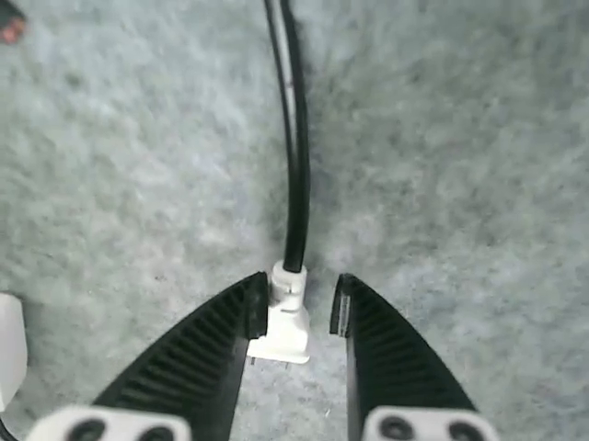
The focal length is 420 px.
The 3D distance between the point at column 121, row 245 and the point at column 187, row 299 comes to 3.0 centimetres.
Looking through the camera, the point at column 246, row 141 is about 10.4 centimetres away.
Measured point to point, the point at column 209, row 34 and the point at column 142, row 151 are 3.5 centimetres apart.
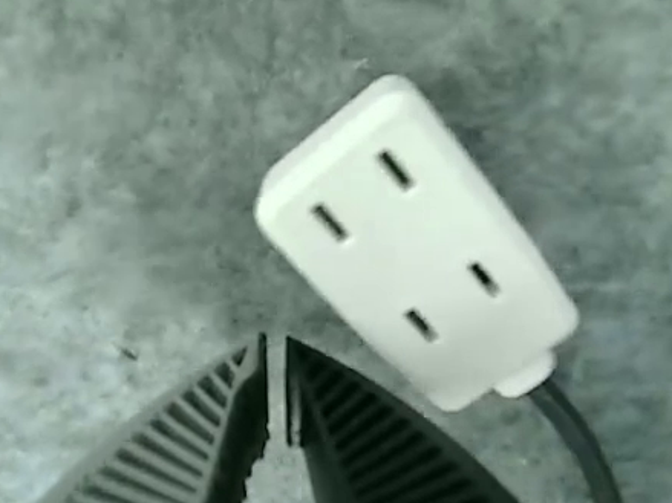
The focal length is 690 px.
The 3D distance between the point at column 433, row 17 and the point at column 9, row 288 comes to 8.3 centimetres.
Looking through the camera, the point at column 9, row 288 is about 12.0 centimetres away.
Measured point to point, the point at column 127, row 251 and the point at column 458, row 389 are 5.9 centimetres apart.
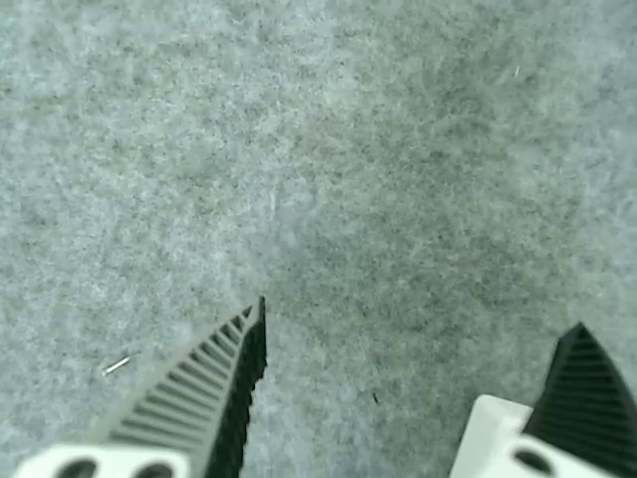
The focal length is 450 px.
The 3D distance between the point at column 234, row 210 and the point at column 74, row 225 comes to 4.7 centimetres.
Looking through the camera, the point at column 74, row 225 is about 13.4 centimetres away.
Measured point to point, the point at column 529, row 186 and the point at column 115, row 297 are 12.9 centimetres apart.
